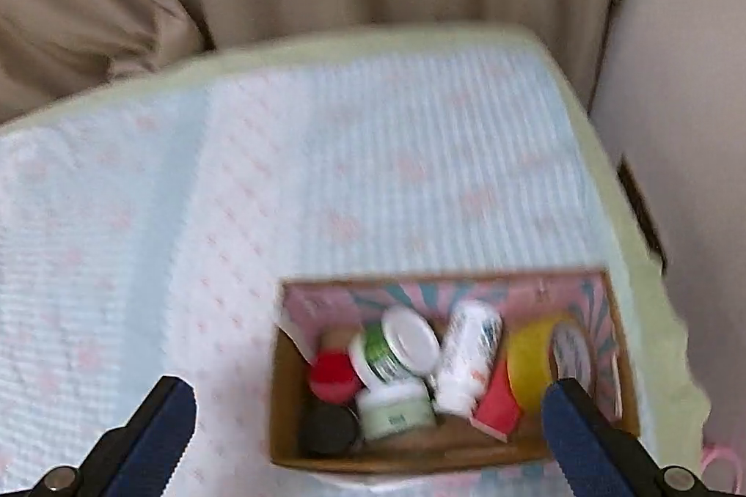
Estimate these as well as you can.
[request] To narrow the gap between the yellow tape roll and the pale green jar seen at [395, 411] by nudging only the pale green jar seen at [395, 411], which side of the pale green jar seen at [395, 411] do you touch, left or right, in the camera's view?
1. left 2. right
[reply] 1. left
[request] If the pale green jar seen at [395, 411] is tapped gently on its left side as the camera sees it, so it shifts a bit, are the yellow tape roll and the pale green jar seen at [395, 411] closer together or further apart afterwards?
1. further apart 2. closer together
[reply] 2. closer together
